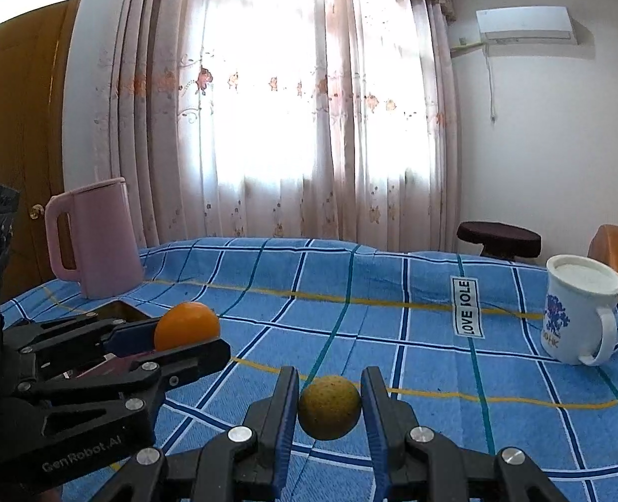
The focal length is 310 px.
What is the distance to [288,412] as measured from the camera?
0.086 metres

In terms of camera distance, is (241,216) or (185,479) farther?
(241,216)

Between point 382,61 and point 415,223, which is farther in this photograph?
point 415,223

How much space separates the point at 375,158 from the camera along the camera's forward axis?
5.678ft

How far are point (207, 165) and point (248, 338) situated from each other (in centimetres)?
101.5

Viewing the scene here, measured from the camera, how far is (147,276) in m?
0.571

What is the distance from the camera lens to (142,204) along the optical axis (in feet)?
3.427

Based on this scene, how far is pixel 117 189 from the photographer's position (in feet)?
1.603

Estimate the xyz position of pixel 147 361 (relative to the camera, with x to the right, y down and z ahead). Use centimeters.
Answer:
(-7.4, 4.7, 11.8)

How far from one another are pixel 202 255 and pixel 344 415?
481mm

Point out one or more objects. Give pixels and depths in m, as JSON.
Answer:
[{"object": "small yellow-green fruit", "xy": [330, 407], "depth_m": 0.105}, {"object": "pink jug", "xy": [96, 245], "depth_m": 0.470}, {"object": "orange", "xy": [186, 325], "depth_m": 0.150}, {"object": "white mug", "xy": [579, 317], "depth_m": 0.207}]

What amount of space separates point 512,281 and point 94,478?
48.5cm

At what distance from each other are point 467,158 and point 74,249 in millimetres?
2588

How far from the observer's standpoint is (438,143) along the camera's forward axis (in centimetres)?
204.6

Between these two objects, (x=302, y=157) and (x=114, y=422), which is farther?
(x=302, y=157)

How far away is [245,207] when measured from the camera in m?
1.366

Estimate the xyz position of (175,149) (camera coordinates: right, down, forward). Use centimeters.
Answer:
(-51.6, -40.7, 107.5)

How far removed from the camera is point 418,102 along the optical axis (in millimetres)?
1891
